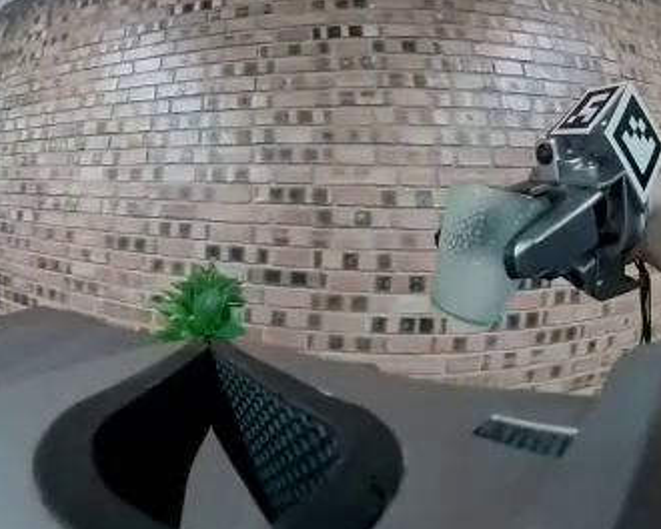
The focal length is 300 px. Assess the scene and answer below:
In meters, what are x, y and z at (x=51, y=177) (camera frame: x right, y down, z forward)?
(-1.027, -0.283, 0.777)

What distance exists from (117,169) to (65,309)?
0.576 metres

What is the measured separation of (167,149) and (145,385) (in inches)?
37.61

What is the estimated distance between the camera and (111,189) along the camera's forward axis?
80.8 cm

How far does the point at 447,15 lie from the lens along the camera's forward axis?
2.758 ft

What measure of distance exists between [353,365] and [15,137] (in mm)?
1582

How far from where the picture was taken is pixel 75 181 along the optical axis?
2.591ft

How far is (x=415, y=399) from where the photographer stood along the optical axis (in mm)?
760

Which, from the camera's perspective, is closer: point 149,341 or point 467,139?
point 149,341

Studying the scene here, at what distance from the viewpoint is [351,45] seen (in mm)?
825

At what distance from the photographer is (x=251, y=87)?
0.812 meters

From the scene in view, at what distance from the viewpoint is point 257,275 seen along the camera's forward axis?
0.883 m

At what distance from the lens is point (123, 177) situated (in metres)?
0.808

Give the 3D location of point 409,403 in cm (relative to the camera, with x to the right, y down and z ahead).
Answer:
(19.3, 32.2, 74.3)

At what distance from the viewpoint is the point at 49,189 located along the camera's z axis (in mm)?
783

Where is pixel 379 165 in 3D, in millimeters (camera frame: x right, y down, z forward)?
(150, -275, 874)

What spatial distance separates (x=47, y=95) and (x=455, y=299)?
1.467m

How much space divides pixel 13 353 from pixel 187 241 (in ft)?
1.925

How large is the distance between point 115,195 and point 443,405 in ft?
3.653
